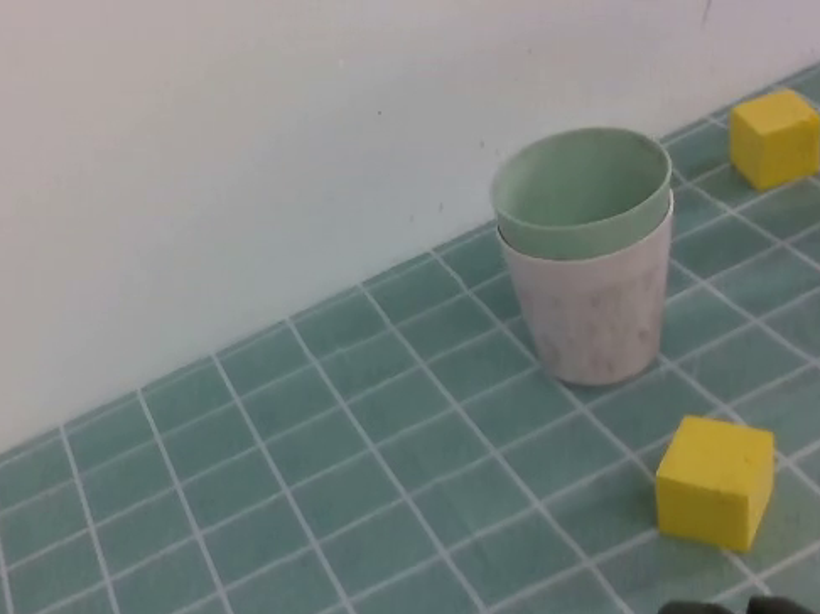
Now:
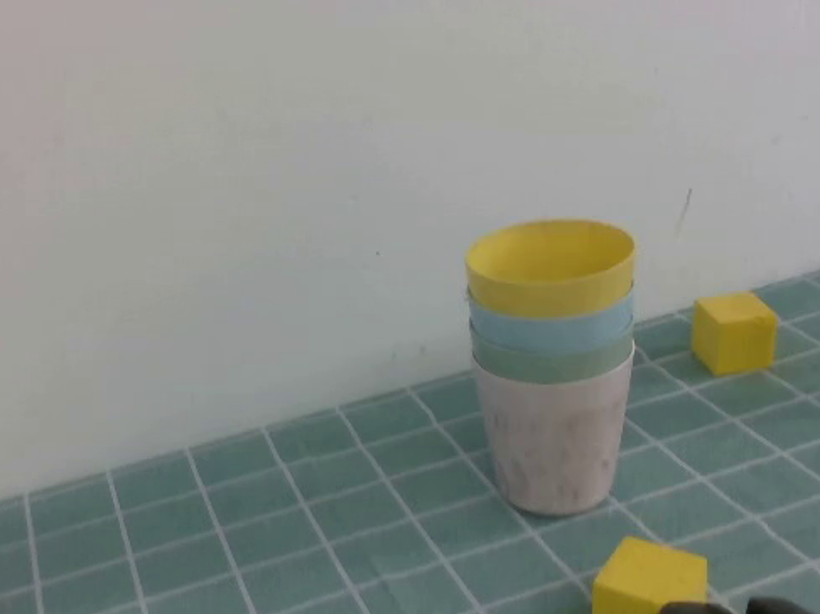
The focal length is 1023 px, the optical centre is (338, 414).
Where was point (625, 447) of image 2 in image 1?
[671, 293]
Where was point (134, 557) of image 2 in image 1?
[181, 486]
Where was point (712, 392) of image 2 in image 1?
[758, 211]
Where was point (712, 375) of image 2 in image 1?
[756, 190]
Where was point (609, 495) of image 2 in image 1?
[659, 353]
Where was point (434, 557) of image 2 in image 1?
[485, 450]
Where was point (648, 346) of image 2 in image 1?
[684, 165]
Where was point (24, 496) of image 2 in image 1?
[60, 429]
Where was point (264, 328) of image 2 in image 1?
[270, 218]
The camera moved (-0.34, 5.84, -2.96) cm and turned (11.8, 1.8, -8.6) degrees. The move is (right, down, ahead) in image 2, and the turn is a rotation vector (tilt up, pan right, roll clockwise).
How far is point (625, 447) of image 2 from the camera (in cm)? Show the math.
Same point in image 1: (671, 293)
Lens distortion: small
Corrected for the turn = (671, 293) rotated by (-11.8, -1.8, 8.6) degrees = (635, 552)
Parallax in y = 552 - 447 = 105 px
Pixels from centre = 552 - 414 = 138 px
Depth = (focal length * move down - pixels from centre * move ahead) / parallax = (1023 * 5.84 - 138 * (-2.96)) / 105 = (5974.32 - (-408.48)) / 105 = 6382.8 / 105 = 60.8 cm
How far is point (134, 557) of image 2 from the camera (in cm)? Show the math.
Same point in image 1: (181, 486)
Lens distortion: small
Corrected for the turn = (181, 486) rotated by (-11.8, -1.8, 8.6) degrees = (116, 676)
Parallax in y = 676 - 557 = 119 px
Pixels from centre = 676 - 414 = 262 px
Depth = (focal length * move down - pixels from centre * move ahead) / parallax = (1023 * 5.84 - 262 * (-2.96)) / 119 = (5974.32 - (-775.52)) / 119 = 6749.84 / 119 = 56.7 cm
